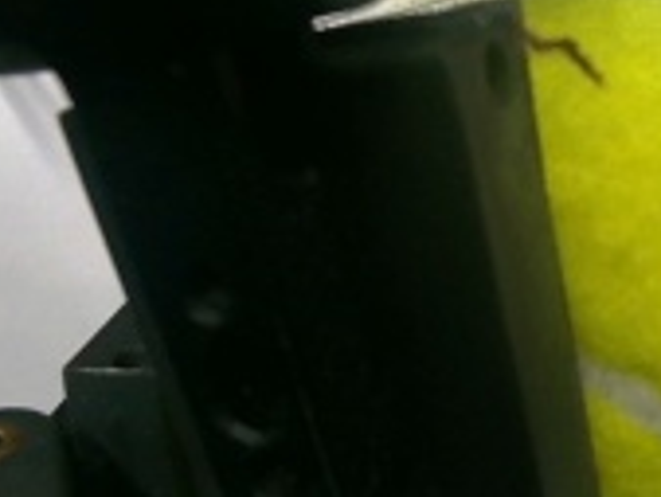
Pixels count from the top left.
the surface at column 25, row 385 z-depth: 8 in
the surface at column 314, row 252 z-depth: 2 in
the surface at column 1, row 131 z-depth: 11 in
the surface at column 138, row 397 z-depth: 3 in
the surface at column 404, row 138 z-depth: 2 in
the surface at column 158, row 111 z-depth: 2 in
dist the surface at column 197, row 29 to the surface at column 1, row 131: 10 in
